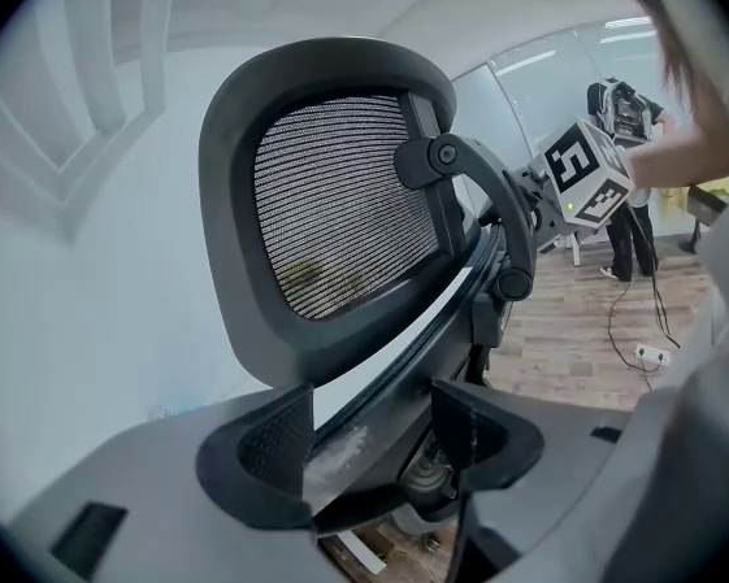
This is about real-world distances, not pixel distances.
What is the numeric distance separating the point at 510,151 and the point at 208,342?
9.850ft

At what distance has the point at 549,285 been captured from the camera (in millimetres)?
1357

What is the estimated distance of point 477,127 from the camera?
1667 millimetres

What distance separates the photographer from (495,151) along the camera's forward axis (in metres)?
1.689

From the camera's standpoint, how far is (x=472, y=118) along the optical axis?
64.35 inches

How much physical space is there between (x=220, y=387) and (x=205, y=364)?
0.352ft

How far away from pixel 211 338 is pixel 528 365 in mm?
1617

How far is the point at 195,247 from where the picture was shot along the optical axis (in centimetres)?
58.6

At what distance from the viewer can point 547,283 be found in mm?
1380

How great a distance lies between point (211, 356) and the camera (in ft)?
2.026

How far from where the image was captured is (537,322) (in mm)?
1151

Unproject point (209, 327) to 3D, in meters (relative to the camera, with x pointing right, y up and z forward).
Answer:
(-0.579, -0.143, 0.624)

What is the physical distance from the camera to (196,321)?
59.2 centimetres

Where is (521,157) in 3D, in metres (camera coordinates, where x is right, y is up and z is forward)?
(1.756, 1.477, 1.535)

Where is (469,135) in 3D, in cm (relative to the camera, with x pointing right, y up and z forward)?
(126.8, 187.3, 177.6)
